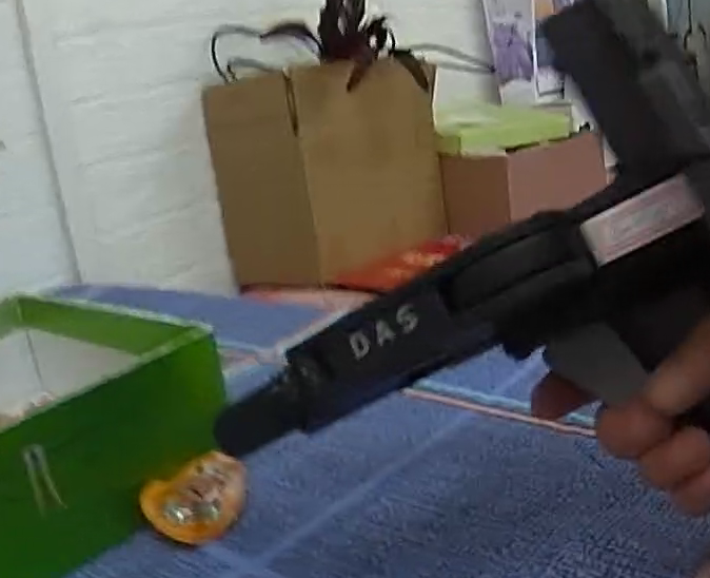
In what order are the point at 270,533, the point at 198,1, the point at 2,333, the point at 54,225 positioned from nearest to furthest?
1. the point at 270,533
2. the point at 2,333
3. the point at 54,225
4. the point at 198,1

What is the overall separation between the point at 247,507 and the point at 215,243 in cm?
67.1

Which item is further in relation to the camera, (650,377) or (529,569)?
(529,569)

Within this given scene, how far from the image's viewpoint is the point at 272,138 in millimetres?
862

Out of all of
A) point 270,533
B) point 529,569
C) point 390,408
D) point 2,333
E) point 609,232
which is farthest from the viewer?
point 2,333

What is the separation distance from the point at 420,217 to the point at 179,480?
731 millimetres

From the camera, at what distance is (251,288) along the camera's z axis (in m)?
0.964

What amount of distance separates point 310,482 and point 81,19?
65.8cm

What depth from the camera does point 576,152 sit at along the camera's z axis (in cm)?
110.8

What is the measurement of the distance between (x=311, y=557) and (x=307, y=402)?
85 mm

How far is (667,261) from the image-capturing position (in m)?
0.199

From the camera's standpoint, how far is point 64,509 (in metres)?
0.275

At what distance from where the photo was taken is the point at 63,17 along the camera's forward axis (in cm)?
77.2

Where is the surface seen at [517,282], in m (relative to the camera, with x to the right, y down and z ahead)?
(0.039, -0.002, 0.190)

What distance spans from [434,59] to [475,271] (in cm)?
113.3

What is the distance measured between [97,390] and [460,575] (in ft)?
0.490

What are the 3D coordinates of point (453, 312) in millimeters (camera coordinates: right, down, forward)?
(25, 6, 196)

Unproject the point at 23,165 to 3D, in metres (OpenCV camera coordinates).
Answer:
(-0.336, -0.139, 0.757)

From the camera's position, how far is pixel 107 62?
81.9 cm

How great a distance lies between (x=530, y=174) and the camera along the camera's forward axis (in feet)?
3.342

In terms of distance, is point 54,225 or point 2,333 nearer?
point 2,333

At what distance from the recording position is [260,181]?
0.896 metres

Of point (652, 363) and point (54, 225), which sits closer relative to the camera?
point (652, 363)
